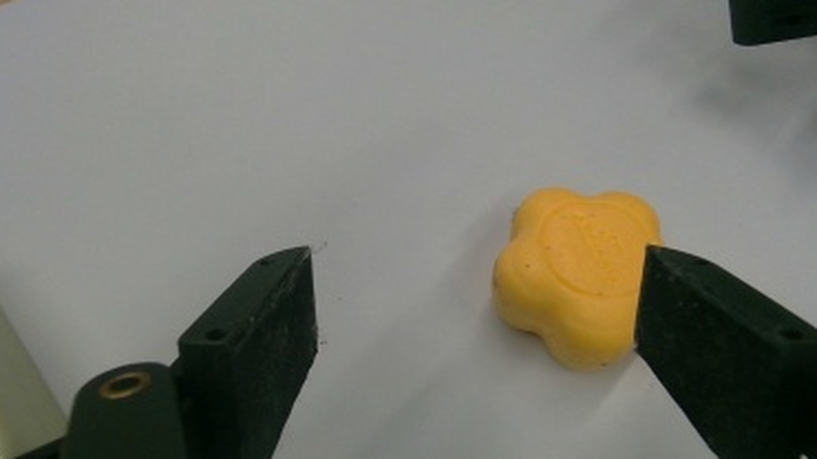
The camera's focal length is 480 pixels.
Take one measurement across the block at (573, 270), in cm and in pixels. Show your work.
True size ≈ 5.7 cm
Endpoints: (551, 351), (594, 195)
Apparent size = √((594 − 551)² + (351 − 195)²) = 162 px
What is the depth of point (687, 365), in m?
0.084
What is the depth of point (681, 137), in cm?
23.3
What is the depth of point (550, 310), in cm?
15.1
